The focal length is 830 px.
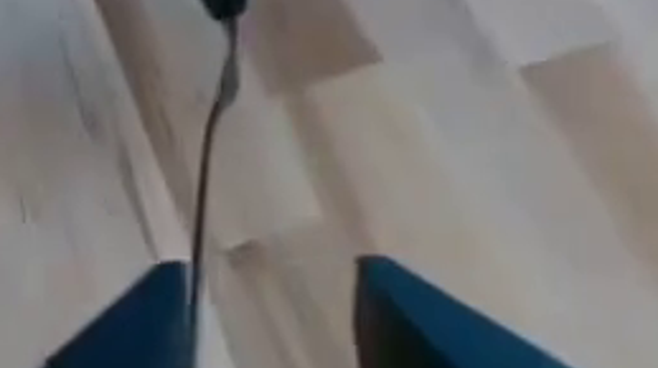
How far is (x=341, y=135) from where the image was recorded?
28.5 cm

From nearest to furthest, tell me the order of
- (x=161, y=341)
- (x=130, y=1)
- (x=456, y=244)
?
(x=161, y=341) → (x=456, y=244) → (x=130, y=1)

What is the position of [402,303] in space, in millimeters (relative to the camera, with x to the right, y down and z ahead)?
(7, 13, 92)

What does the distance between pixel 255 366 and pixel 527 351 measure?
0.169m

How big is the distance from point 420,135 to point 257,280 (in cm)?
7.8

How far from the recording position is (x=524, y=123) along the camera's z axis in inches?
11.68

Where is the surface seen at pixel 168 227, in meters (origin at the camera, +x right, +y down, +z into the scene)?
(-0.051, 0.014, 0.260)

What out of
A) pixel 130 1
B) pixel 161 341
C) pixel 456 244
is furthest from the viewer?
pixel 130 1

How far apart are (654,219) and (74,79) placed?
0.649 feet

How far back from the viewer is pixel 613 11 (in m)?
0.327

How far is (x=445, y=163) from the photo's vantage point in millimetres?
284

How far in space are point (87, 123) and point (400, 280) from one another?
7.85 inches

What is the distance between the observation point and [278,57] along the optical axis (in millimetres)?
298

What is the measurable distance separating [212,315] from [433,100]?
0.363 ft

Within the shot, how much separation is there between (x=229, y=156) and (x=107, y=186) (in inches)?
1.65

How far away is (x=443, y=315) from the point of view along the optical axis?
3.50 inches

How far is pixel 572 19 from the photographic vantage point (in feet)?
1.060

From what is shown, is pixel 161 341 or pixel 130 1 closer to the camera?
pixel 161 341

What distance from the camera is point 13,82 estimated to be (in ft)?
0.914

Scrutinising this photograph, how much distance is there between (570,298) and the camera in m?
0.266

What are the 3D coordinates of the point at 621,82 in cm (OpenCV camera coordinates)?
(10.1, -3.6, 31.1)

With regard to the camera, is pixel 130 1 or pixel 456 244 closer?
pixel 456 244
